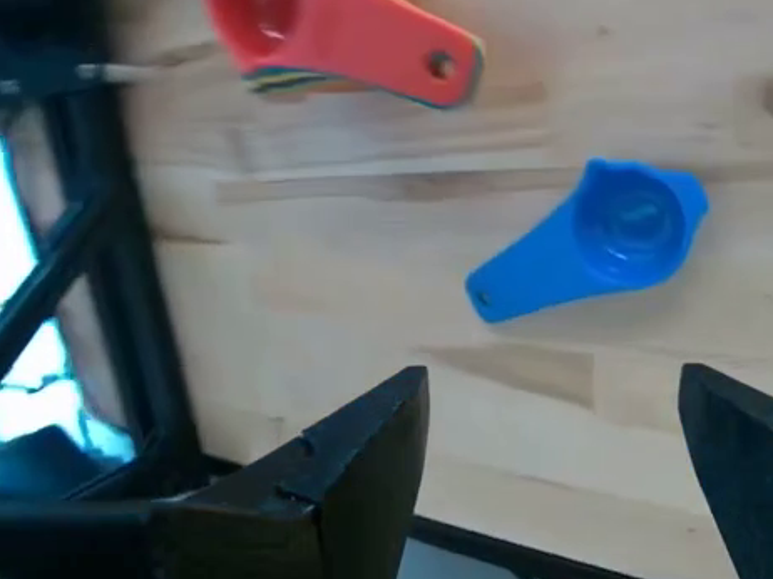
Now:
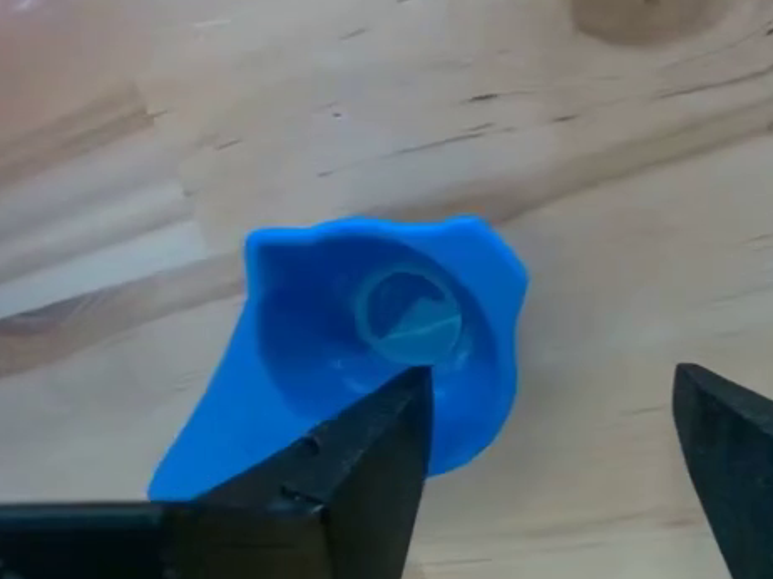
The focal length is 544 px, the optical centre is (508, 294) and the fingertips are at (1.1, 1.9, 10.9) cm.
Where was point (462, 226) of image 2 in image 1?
[688, 179]
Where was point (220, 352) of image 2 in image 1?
[543, 215]
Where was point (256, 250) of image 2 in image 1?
[590, 167]
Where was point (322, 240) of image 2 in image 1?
[623, 169]
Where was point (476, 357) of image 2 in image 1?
[671, 240]
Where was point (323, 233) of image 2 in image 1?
[625, 166]
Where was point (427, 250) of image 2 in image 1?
[670, 186]
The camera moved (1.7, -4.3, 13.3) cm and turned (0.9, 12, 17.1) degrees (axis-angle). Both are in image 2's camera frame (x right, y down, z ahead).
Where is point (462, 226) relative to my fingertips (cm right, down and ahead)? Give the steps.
Match in image 1: (688, 179)
Lens distortion: small
Without the rotation = (688, 179) rotated by (-0.9, -12, -17.1) degrees = (531, 163)
Shift in x = 531 - 462 = 69 px
Pixels from centre = 531 - 508 = 23 px
Depth = (focal length × move right - pixels from centre × move ahead) / shift = (544 × 1.7 - 23 × 13.3) / 69 = (924.8 - 305.9) / 69 = 618.9 / 69 = 9.0 cm
Right of the camera = (x - centre x) × depth / focal length = (462 - 508) × 9.0 / 544 = -0.8 cm
Down from the camera = (y - centre y) × depth / focal length = (226 - 294) × 9.0 / 544 = -1.1 cm
Offset = (right, down, depth) - fingertips = (-0.8, -1.1, 9.0) - (1.1, 1.9, 10.9) = (-1.9, -3.0, -1.9) cm
Is that point where the fingertips would close? no
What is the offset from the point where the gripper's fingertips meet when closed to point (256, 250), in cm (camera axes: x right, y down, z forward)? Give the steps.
Match in image 1: (590, 167)
Lens distortion: small
Without the rotation = (590, 167) rotated by (-0.9, -12, -17.1) degrees = (438, 175)
Shift in x = 438 - 256 = 182 px
Pixels from centre = 438 - 508 = -70 px
Depth = (focal length × move right - pixels from centre × move ahead) / shift = (544 × 1.7 - (-70) × 13.3) / 182 = (924.8 - (-931)) / 182 = 1855.8 / 182 = 10.2 cm
Right of the camera = (x - centre x) × depth / focal length = (256 - 508) × 10.2 / 544 = -4.7 cm
Down from the camera = (y - centre y) × depth / focal length = (250 - 294) × 10.2 / 544 = -0.8 cm
Offset = (right, down, depth) - fingertips = (-4.7, -0.8, 10.2) - (1.1, 1.9, 10.9) = (-5.8, -2.7, -0.7) cm
Is that point where the fingertips would close? no
